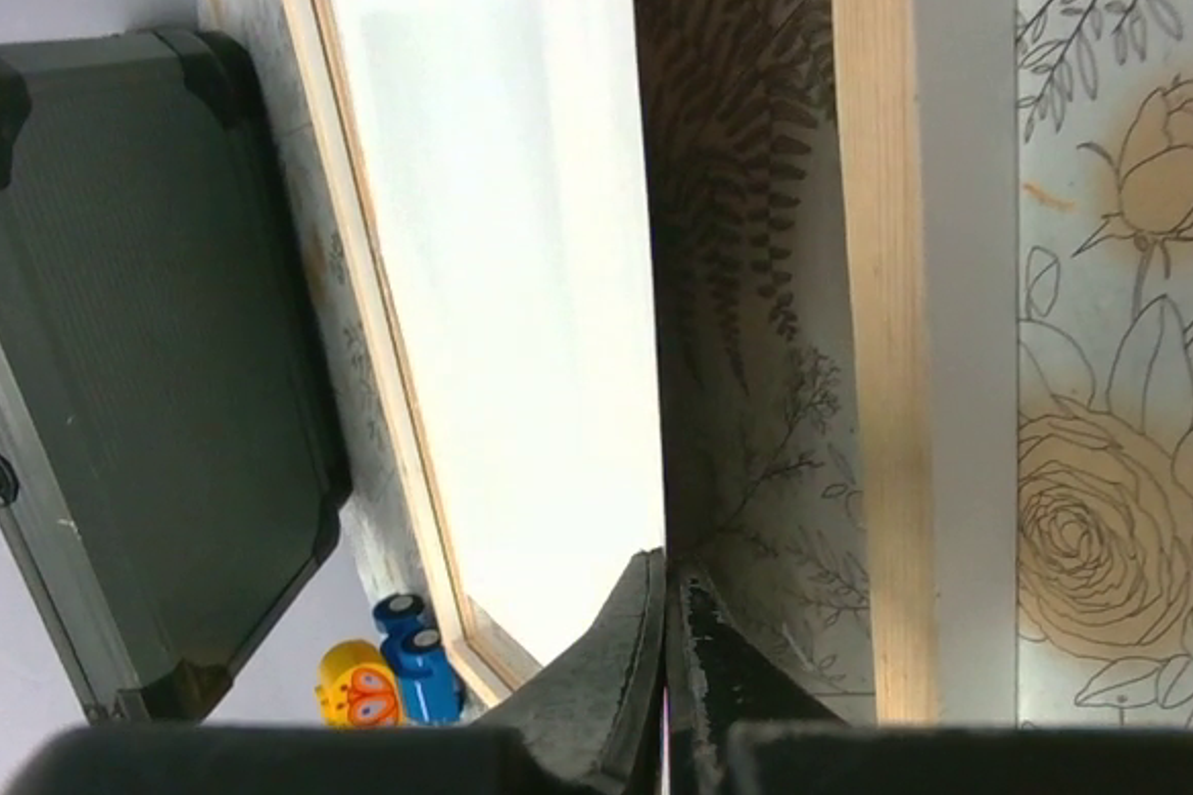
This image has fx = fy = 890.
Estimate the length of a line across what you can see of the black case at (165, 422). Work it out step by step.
Real size ≈ 31.6 cm
Edge pixels: (12, 46), (256, 644)
Size in the image = √((256 − 12)² + (644 − 46)²) = 646 px
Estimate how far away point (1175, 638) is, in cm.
12.9
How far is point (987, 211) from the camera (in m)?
0.126
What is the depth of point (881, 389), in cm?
13.6
